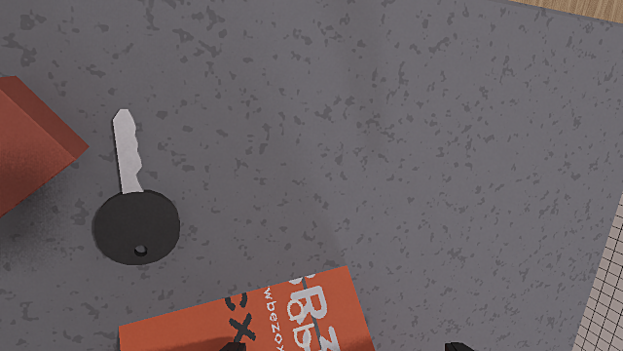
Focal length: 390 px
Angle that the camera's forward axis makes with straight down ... 25 degrees
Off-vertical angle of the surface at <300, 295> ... 46 degrees
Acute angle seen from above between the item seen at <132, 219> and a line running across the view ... 73 degrees
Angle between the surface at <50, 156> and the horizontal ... 0 degrees
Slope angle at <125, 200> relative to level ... 1 degree
